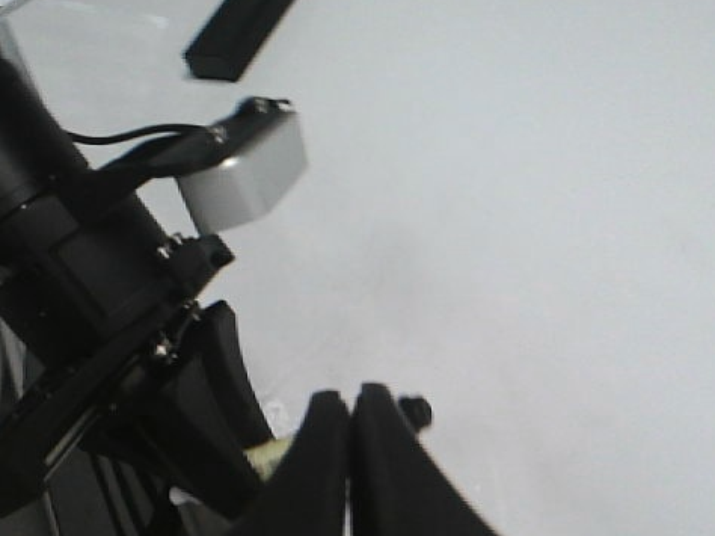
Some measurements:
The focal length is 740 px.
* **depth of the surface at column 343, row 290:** 459 millimetres
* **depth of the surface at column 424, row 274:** 444 millimetres
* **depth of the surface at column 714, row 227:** 394 millimetres
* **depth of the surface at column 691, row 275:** 384 millimetres
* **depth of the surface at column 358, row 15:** 604 millimetres
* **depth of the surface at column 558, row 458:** 359 millimetres
